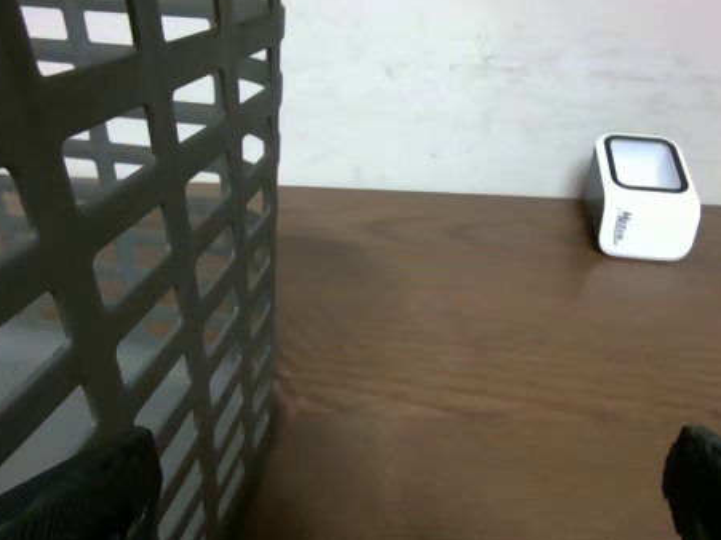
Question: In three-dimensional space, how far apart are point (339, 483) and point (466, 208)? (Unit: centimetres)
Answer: 37.2 cm

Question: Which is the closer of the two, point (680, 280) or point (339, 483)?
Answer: Point (339, 483)

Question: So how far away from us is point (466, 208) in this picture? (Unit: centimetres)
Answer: 57.2 cm

